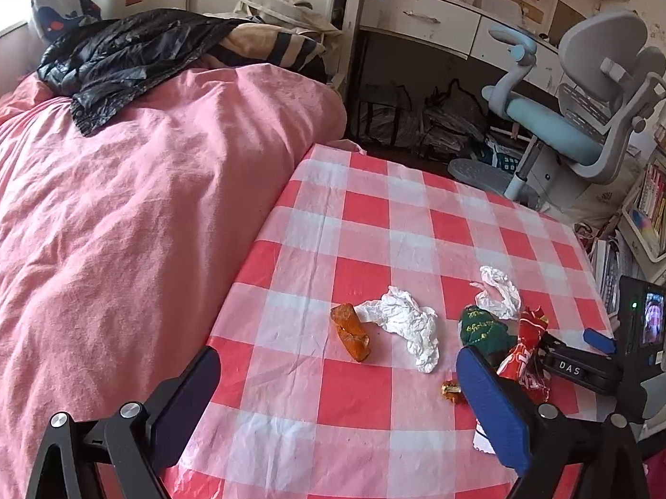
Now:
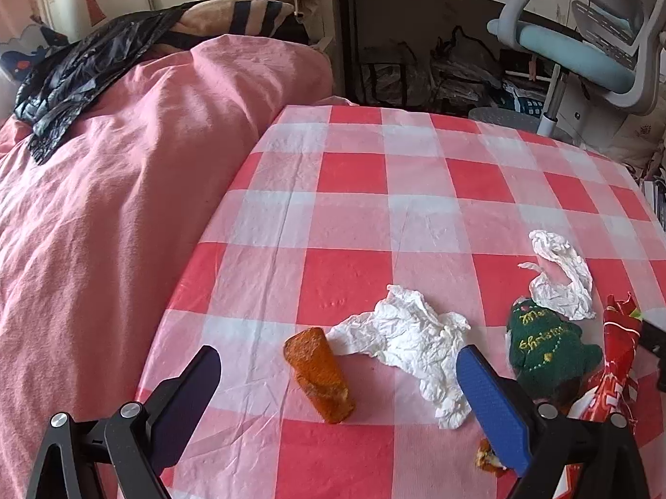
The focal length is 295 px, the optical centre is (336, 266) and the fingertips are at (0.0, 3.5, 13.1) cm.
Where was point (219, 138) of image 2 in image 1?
[269, 161]
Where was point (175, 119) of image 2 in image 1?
[234, 136]
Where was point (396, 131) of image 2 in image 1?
[397, 182]
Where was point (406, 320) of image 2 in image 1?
[401, 306]
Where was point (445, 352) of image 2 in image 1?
[423, 326]
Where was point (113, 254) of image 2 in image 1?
[194, 234]
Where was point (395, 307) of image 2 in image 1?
[394, 298]
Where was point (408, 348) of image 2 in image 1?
[401, 322]
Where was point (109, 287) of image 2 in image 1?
[190, 259]
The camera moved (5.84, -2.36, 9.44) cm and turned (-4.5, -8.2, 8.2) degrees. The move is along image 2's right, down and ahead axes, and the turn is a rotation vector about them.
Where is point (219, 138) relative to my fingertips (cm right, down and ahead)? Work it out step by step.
In image 1: (269, 161)
Lens distortion: too large to triangulate
Depth by eye ≈ 24.9 cm
Right of the camera ≈ -11.3 cm
Down from the camera ≈ -12.4 cm
From the fingertips = (right, down, depth) - fingertips = (-11.3, -12.4, 24.9) - (0.0, 3.5, 13.1) = (-11.3, -15.9, 11.8) cm
Would the fingertips close on that exact spot? no
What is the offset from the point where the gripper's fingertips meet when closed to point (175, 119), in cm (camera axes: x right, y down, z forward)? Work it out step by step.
In image 1: (234, 136)
Lens distortion: too large to triangulate
Depth by eye ≈ 23.9 cm
Right of the camera ≈ -16.4 cm
Down from the camera ≈ -15.0 cm
From the fingertips = (right, down, depth) - fingertips = (-16.4, -15.0, 23.9) - (0.0, 3.5, 13.1) = (-16.4, -18.5, 10.8) cm
Would the fingertips close on that exact spot? no
